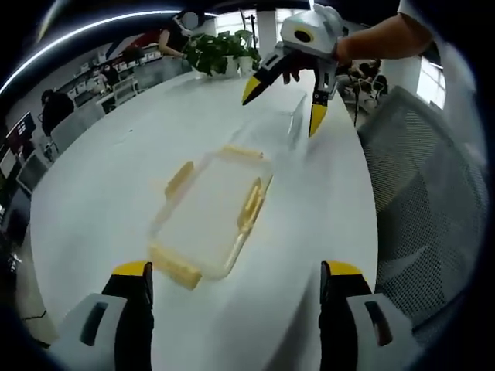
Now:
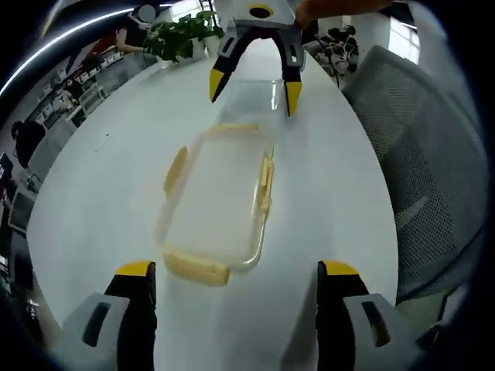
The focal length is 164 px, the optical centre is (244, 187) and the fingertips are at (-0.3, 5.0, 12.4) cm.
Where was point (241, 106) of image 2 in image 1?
[256, 131]
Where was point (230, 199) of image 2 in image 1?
[218, 215]
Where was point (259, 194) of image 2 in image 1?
[241, 217]
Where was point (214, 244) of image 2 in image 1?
[195, 250]
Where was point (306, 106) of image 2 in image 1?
[319, 140]
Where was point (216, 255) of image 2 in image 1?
[195, 260]
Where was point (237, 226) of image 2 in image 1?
[219, 239]
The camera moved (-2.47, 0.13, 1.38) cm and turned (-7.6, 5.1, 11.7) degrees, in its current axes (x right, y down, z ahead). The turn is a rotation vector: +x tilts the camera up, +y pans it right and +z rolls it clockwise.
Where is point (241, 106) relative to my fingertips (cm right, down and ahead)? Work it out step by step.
In image 1: (256, 131)
Lens distortion: small
With the camera's turn undone = (256, 131) rotated by (7.6, -5.1, -11.7) degrees = (227, 106)
Disparity in x = 227 − 241 = -14 px
Pixels from centre = 227 − 244 = -17 px
Depth = (focal length × move right − pixels from centre × move ahead) / disparity = (164 × (-2.47) − (-17) × 1.38) / (-14) = (-405.08 − (-23.46)) / (-14) = -381.62 / (-14) = 27.3 cm
Right of the camera ≈ -0.4 cm
Down from the camera ≈ -14.7 cm
Offset = (right, down, depth) − fingertips = (-0.4, -14.7, 27.3) − (-0.3, 5.0, 12.4) = (-0.1, -19.7, 14.9) cm
If I closed now, would that point be between the fingertips? no
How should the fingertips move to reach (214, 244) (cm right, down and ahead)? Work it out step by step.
In image 1: (195, 250)
Lens distortion: too large to triangulate
Depth by eye ≈ 14.5 cm
Right of the camera ≈ -2.7 cm
Down from the camera ≈ 5.4 cm
Offset = (right, down, depth) − fingertips = (-2.7, 5.4, 14.5) − (-0.3, 5.0, 12.4) = (-2.4, 0.4, 2.1) cm
If I closed now, would that point be between the fingertips? no
